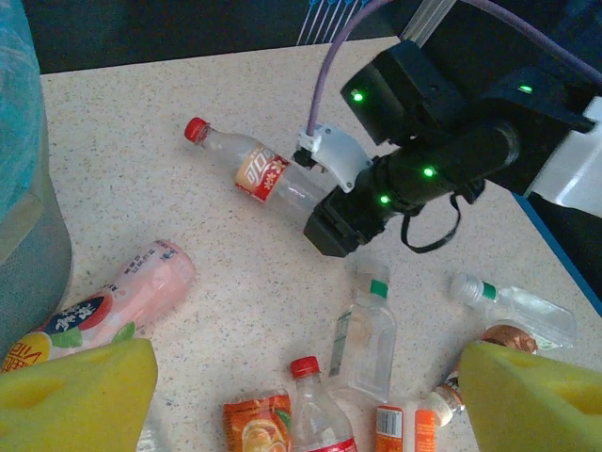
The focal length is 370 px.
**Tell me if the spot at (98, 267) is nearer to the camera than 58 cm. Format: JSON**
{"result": true}

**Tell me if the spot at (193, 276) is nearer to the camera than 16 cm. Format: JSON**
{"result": false}

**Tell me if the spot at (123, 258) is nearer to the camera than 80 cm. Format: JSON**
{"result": true}

